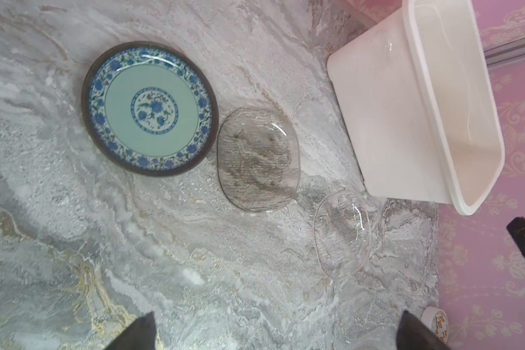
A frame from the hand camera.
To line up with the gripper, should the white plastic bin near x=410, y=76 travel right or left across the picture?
Left
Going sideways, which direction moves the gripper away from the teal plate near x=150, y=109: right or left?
Right
